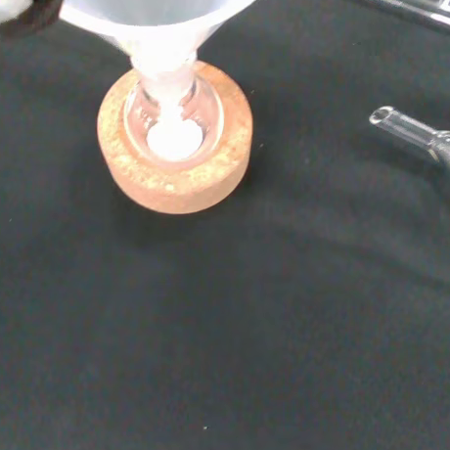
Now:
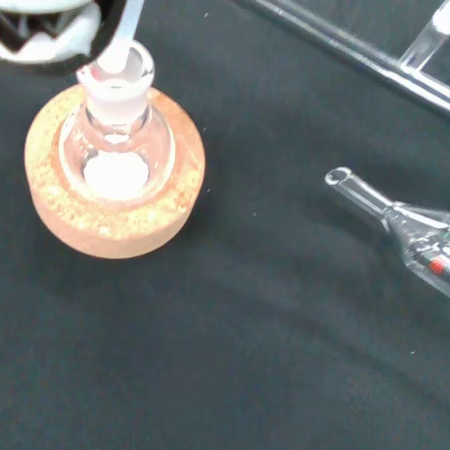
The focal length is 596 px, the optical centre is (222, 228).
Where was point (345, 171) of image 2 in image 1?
[388, 109]
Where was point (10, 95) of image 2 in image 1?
[81, 87]
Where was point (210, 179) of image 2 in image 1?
[262, 135]
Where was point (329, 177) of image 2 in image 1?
[372, 117]
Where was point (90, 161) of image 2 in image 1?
[150, 130]
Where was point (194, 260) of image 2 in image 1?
[254, 208]
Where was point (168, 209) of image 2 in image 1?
[223, 163]
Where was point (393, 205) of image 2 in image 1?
[437, 134]
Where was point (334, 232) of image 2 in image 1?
[384, 168]
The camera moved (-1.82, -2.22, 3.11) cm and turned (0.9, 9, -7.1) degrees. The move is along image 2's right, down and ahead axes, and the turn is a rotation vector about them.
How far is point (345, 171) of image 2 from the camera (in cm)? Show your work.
In image 1: (388, 109)
Lens distortion: small
Corrected for the turn = (388, 109) rotated by (-0.9, -9, 7.1) degrees = (303, 137)
Shift in x = 303 - 345 = -42 px
Pixels from centre = 303 - 222 = 81 px
Depth = (focal length × move right - pixels from centre × move ahead) / shift = (596 × (-1.82) - 81 × 3.11) / (-42) = (-1084.72 - 251.91) / (-42) = -1336.63 / (-42) = 31.8 cm
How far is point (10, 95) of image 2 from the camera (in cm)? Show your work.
In image 1: (81, 87)
Lens distortion: small
Corrected for the turn = (81, 87) rotated by (-0.9, -9, 7.1) degrees = (-2, 67)
Shift in y = 67 - 95 = -28 px
Pixels from centre = 67 - 228 = -161 px
Depth = (focal length × move down - pixels from centre × move ahead) / shift = (596 × (-2.22) - (-161) × 3.11) / (-28) = (-1323.12 - (-500.71)) / (-28) = -822.41 / (-28) = 29.4 cm
